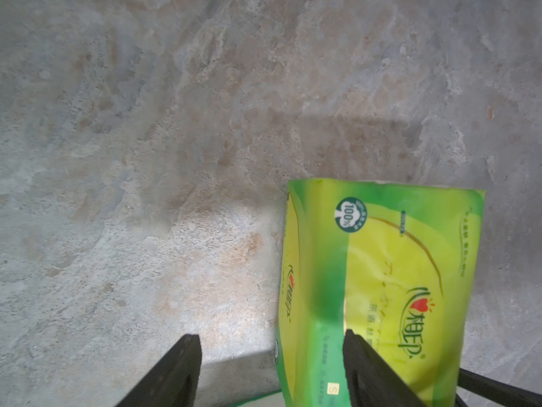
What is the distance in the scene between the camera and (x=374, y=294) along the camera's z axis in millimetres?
109

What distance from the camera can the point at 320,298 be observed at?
0.113m

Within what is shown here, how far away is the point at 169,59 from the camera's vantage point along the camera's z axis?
14.6cm

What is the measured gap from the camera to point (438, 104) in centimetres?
17.4

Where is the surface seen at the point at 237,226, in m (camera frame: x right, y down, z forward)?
(-0.024, 0.016, 0.161)

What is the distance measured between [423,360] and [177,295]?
0.153 m

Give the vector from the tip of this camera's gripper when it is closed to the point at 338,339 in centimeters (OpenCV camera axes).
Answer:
(3.3, 1.1, 2.0)

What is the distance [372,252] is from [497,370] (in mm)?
232

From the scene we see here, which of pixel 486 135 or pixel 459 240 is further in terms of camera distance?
pixel 486 135

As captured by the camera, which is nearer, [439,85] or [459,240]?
[459,240]

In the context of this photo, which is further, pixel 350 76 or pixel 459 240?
pixel 350 76

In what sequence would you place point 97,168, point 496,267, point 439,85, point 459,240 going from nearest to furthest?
point 459,240, point 97,168, point 439,85, point 496,267

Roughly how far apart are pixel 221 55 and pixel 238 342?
18.7 cm

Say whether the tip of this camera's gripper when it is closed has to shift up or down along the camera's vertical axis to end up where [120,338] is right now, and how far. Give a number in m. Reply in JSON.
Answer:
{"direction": "down", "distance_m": 0.034}

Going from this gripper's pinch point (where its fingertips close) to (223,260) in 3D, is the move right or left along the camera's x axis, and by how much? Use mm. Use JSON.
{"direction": "left", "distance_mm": 35}

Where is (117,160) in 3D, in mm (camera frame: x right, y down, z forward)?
(-97, -25, 147)

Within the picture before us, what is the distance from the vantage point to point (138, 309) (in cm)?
15.6

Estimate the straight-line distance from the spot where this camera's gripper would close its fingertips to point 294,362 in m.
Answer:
0.047

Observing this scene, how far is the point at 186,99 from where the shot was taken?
0.149m

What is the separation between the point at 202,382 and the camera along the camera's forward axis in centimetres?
16.7

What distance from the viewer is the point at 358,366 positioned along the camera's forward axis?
0.075 meters

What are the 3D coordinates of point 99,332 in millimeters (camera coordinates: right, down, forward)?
(-118, 83, 154)

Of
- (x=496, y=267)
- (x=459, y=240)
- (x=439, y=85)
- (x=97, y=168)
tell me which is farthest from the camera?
(x=496, y=267)

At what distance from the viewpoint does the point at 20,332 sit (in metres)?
0.147

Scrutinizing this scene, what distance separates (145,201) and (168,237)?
2.6 centimetres

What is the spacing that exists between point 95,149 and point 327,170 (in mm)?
153

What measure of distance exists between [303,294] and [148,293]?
0.109 meters
